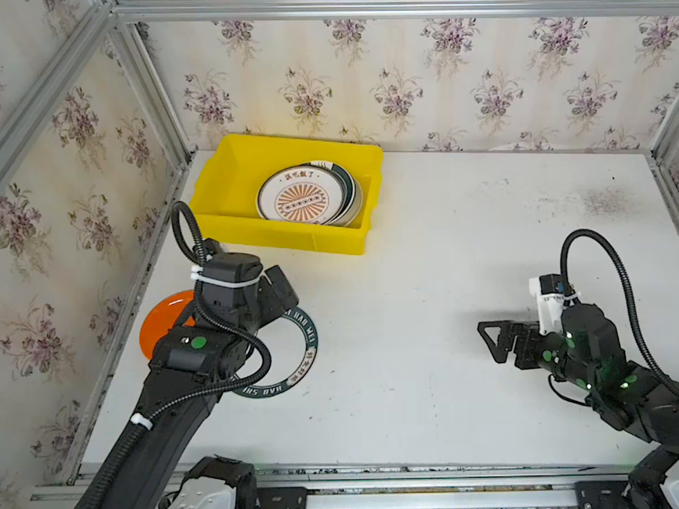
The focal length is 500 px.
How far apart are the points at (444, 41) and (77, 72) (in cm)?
69.1
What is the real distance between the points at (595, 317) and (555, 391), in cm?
16.5
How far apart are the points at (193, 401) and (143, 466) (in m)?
0.067
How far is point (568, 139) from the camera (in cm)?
127.7
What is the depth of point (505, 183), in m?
1.189
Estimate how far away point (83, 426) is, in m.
0.865
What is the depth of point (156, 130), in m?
1.160
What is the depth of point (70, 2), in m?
0.866
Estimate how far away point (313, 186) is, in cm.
109.6
